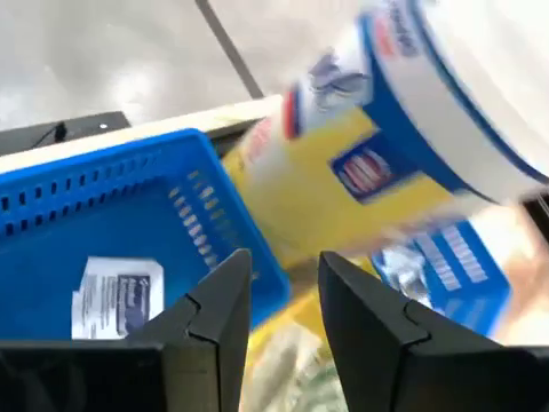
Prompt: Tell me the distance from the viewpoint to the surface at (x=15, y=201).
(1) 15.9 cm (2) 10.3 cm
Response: 1

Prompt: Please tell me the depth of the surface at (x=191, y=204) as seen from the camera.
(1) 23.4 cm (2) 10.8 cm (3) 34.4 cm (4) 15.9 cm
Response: 1

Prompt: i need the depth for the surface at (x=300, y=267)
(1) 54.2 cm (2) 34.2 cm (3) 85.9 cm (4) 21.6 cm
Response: 4

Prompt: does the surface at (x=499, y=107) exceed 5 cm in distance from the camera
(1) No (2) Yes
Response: 2

